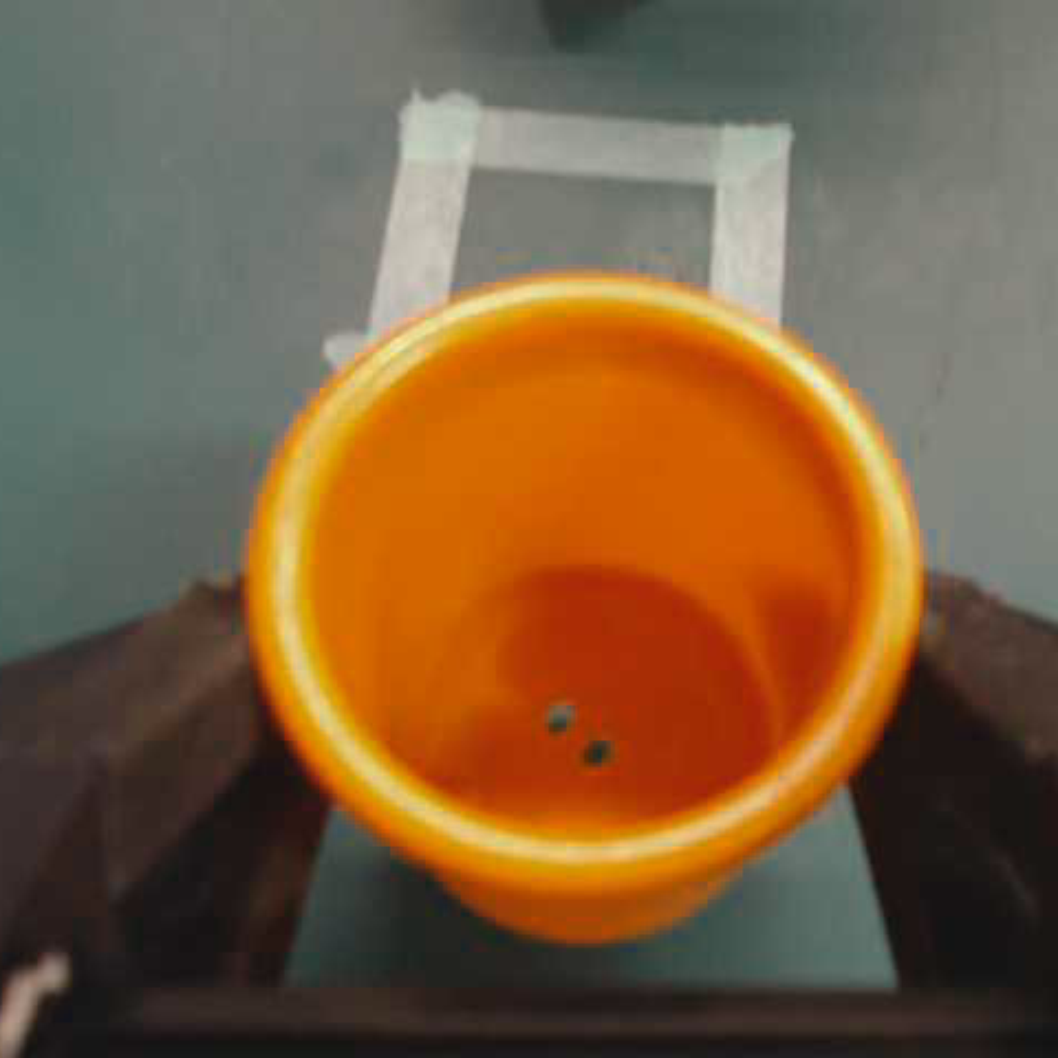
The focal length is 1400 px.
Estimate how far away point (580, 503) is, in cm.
15.3
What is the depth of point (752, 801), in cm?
10.7
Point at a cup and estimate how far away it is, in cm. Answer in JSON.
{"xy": [585, 571], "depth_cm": 15.9}
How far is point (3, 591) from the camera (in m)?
0.188
